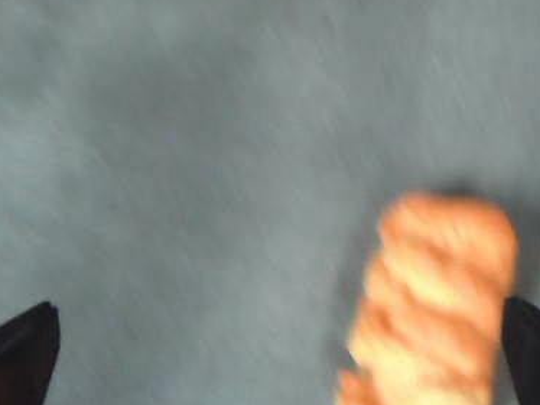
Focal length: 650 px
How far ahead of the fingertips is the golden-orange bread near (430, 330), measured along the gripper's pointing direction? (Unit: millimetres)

About 110mm.

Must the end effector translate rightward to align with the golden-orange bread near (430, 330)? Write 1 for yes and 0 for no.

1

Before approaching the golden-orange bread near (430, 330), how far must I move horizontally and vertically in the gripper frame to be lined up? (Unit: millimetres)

Right 58mm, down 81mm.

